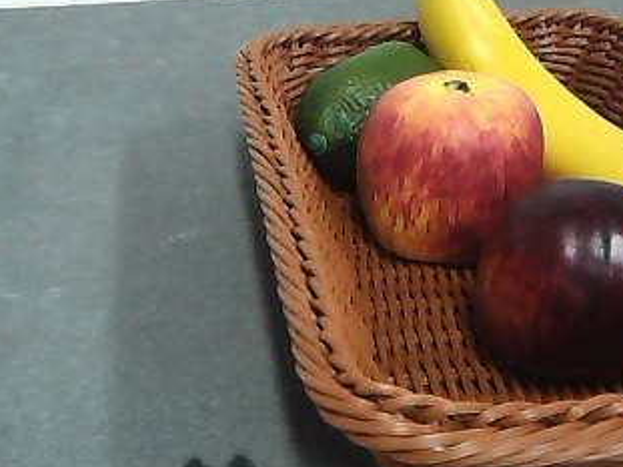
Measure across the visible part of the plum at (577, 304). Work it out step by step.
Real span ≈ 6.2 cm
Edges: (571, 380), (589, 181)
Span in the image = √((589 − 571)² + (380 − 181)²) = 200 px
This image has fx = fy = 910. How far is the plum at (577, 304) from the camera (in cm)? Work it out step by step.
Depth = focal length × real span / span in the image = 910 × 6.2 / 200 = 28.2 cm
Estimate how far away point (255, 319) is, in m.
0.350
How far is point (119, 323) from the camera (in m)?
0.352
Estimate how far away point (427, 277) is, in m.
0.350
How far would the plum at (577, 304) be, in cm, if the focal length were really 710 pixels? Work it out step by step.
Depth = focal length × real span / span in the image = 710 × 6.2 / 200 = 22.0 cm
